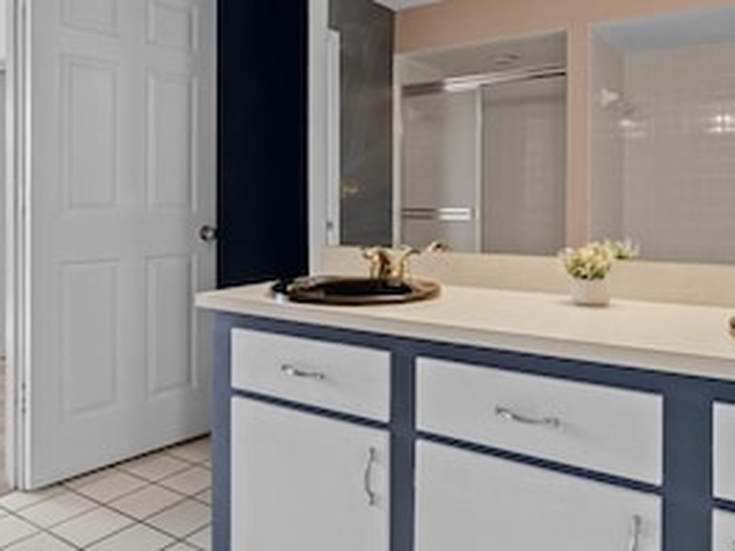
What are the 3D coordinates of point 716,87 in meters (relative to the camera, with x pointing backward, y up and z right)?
(-1.56, 0.46, 0.85)

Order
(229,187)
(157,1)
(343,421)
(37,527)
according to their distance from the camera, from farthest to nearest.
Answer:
(229,187)
(157,1)
(37,527)
(343,421)

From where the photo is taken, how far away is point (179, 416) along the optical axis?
3.19m

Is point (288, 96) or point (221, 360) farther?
point (288, 96)

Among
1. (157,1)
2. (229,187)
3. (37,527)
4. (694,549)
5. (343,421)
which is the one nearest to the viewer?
(694,549)

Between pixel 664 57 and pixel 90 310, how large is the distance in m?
2.29

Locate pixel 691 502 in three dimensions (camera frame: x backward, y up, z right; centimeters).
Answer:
(-119, -38, 56)

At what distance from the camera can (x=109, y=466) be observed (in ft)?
9.58

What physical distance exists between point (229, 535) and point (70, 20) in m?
1.98

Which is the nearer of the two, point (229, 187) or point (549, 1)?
point (549, 1)

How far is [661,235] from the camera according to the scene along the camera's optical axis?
1713 millimetres

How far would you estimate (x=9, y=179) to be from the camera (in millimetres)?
2612

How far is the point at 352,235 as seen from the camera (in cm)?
233

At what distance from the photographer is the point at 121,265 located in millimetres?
2882

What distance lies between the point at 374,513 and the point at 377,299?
504 mm

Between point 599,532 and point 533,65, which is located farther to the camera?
point 533,65

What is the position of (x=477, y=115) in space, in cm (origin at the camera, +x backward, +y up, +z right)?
(-199, 50, 34)

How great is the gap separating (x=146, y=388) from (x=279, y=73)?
1819 millimetres

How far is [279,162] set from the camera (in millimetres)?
3773

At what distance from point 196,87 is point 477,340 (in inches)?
87.6

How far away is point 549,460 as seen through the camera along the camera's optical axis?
1339mm

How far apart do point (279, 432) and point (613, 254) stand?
96 cm

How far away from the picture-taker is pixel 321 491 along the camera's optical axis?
5.55ft
